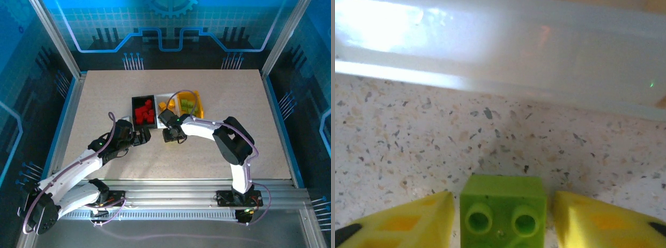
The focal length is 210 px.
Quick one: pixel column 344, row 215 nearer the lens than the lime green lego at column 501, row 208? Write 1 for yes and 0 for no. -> 0
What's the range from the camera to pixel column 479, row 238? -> 2.9 inches.
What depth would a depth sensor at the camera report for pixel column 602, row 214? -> 2.8 inches.
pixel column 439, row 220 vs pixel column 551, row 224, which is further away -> Pixel column 551, row 224.
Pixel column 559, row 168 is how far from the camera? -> 3.6 inches.
